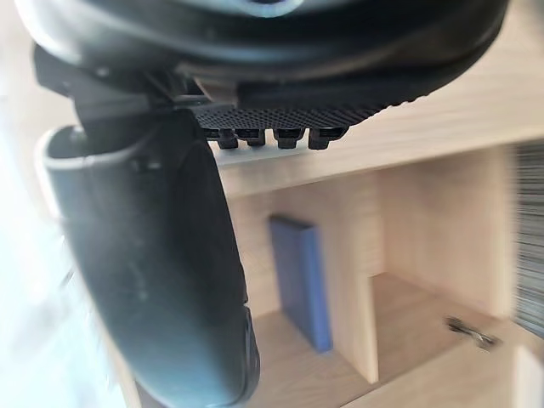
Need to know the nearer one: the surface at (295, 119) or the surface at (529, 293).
surface at (295, 119)

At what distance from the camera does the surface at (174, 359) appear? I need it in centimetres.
6.3

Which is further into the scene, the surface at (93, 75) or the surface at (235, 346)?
surface at (235, 346)

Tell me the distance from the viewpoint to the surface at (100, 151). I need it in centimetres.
4.4

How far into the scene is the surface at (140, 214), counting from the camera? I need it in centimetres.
4.7

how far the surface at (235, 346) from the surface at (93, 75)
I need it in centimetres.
6.9

